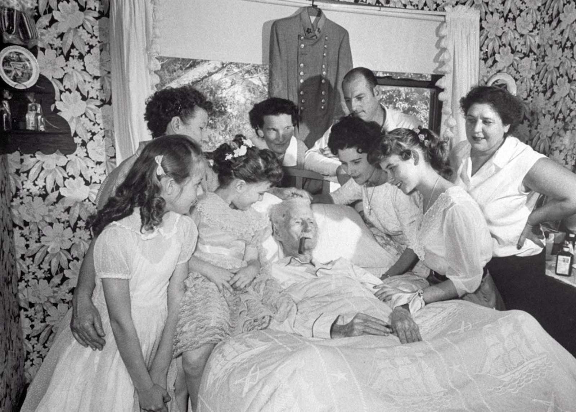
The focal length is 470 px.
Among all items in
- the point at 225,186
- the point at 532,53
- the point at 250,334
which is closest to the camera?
the point at 250,334

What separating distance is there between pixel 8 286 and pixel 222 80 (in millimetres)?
1543

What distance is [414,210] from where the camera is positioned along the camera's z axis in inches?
97.2

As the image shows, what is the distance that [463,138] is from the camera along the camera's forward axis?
257 cm

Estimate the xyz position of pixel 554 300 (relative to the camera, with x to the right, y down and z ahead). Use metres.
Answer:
(1.31, 0.46, 2.32)

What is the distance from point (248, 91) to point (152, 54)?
1.71 ft

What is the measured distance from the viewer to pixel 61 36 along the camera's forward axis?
2455mm

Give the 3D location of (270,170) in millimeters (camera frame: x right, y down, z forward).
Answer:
(-87, -181, 2410)

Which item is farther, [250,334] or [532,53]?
[532,53]

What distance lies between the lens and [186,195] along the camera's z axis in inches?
76.2

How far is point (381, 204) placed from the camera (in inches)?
103

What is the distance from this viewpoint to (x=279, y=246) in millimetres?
2535

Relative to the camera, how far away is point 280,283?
7.71 feet

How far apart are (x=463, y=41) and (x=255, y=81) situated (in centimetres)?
127

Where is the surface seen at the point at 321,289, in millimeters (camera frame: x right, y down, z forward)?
(161, 404, 2293)

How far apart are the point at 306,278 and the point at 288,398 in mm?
843

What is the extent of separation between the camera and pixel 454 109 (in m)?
2.72

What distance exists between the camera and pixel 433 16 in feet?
9.19

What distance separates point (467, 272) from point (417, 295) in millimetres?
282

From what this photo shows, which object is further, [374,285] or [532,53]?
[532,53]

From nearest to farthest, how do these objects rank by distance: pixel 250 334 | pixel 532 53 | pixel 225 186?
1. pixel 250 334
2. pixel 225 186
3. pixel 532 53

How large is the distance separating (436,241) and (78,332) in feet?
5.46
